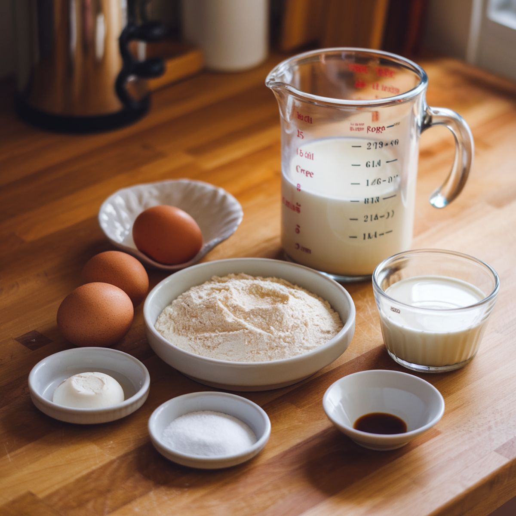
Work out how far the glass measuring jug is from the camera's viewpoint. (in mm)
It's 860 mm away.
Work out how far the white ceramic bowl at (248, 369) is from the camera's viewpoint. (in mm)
It's 763 mm away.
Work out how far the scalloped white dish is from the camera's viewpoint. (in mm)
It's 975 mm away.
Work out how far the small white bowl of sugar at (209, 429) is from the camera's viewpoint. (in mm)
It's 741 mm away.
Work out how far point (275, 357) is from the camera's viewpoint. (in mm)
It's 778 mm away.
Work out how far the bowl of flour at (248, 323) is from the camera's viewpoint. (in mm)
It's 802 mm away.
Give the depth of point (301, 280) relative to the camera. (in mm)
About 862 mm.
